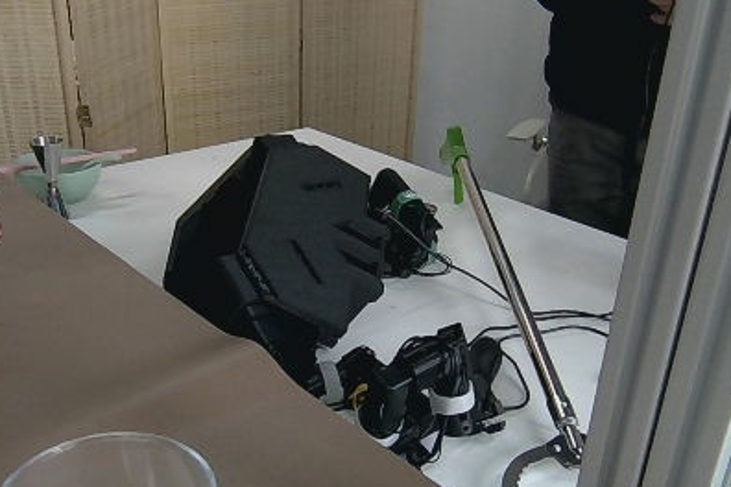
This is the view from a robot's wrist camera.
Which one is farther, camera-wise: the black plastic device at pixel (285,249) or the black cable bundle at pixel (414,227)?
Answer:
The black cable bundle
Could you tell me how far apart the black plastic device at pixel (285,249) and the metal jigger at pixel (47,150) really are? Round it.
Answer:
Approx. 55 centimeters
